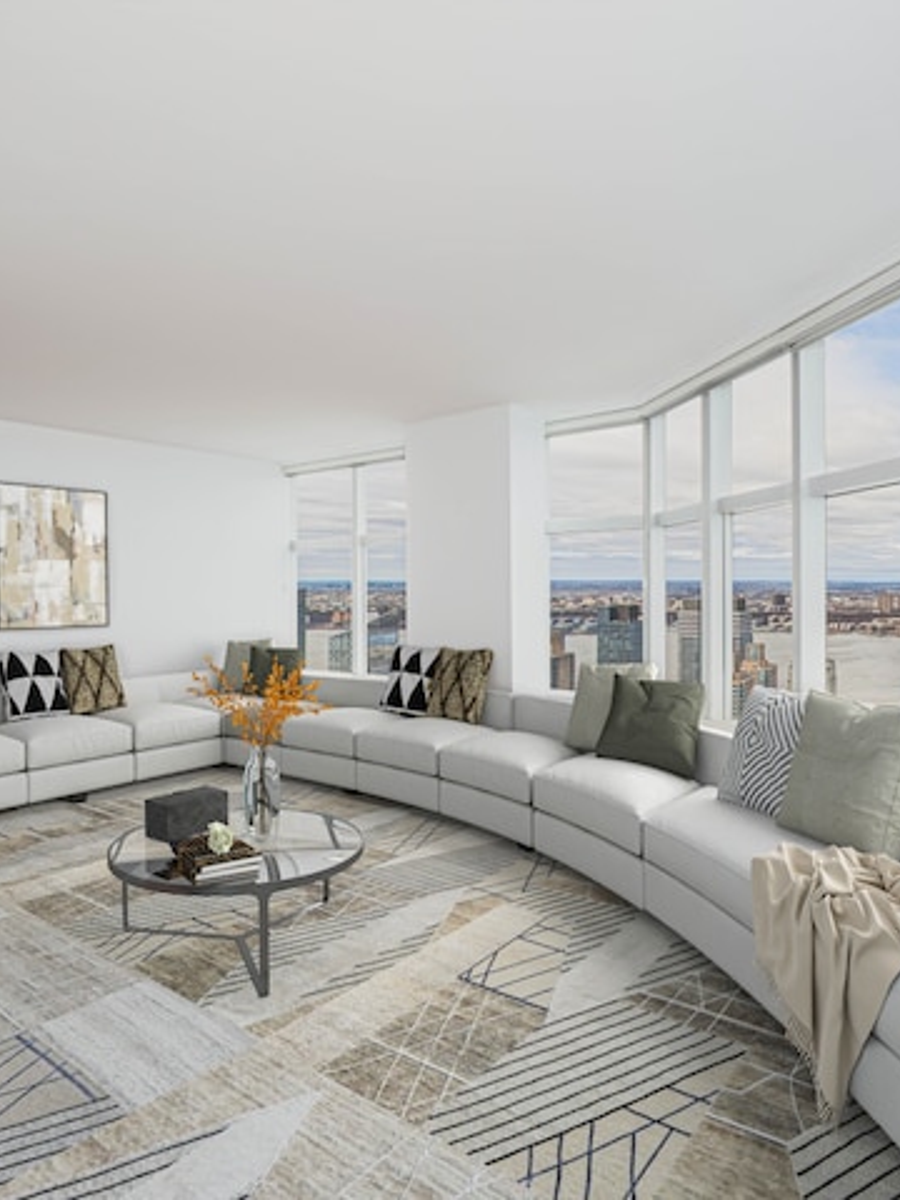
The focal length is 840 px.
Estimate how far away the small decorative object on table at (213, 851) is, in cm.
310.9
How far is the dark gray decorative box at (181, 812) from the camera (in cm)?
334.1
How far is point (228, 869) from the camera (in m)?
3.018
